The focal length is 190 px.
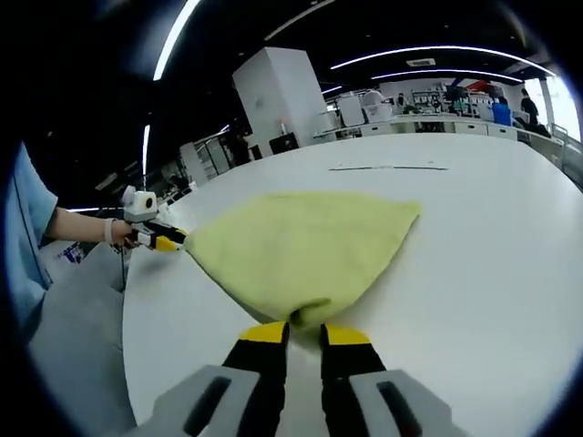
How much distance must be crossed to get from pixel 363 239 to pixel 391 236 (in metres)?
0.03

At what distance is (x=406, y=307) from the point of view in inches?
4.40

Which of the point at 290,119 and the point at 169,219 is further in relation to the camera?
the point at 290,119

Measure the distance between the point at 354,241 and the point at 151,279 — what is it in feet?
1.18

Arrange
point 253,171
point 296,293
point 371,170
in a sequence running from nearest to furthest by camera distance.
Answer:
1. point 296,293
2. point 371,170
3. point 253,171

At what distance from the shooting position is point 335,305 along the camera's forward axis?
123 millimetres

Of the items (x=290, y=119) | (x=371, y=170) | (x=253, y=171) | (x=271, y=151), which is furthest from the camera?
(x=271, y=151)

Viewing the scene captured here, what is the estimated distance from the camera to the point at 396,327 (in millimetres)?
103

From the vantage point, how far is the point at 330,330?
98 mm

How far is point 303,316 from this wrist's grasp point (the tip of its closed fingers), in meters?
0.01

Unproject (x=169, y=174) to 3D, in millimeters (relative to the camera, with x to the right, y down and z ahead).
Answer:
(-4103, -1829, 4740)

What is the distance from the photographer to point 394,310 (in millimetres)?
114

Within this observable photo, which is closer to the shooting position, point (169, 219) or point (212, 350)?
point (212, 350)

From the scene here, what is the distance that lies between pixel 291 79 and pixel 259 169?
2403mm

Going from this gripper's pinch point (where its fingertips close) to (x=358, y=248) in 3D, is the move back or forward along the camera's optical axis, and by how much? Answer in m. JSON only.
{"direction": "forward", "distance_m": 0.035}

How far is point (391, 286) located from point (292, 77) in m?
3.23

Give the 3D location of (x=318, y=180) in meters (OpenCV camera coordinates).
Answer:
(0.037, -0.119, 0.425)

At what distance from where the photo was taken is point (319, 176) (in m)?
0.46

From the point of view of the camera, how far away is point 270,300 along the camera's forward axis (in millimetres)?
151

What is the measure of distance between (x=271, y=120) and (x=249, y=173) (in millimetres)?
2203

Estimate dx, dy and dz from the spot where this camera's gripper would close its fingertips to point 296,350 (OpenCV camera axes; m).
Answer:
(-0.015, 0.021, -0.018)

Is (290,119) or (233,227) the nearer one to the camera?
(233,227)

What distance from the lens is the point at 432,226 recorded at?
0.17 metres

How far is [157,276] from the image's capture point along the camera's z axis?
0.906 ft

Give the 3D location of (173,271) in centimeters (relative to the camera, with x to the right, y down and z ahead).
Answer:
(-21.8, 6.6, 26.9)

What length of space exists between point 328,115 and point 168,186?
4.93 metres

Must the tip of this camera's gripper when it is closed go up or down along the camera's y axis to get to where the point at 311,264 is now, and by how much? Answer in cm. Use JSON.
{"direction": "up", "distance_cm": 2.8}
